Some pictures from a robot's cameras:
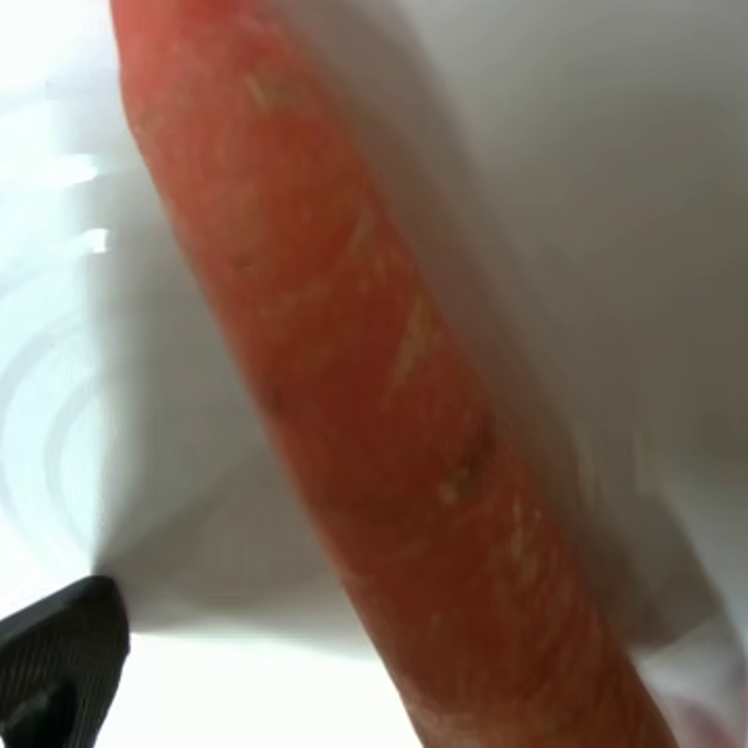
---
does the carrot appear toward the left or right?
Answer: right
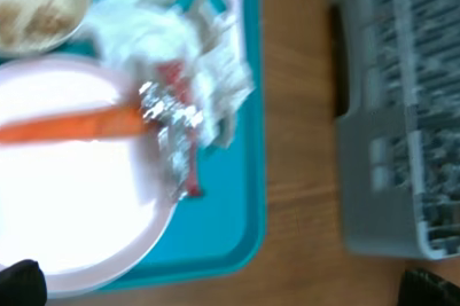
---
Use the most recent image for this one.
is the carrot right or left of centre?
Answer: left
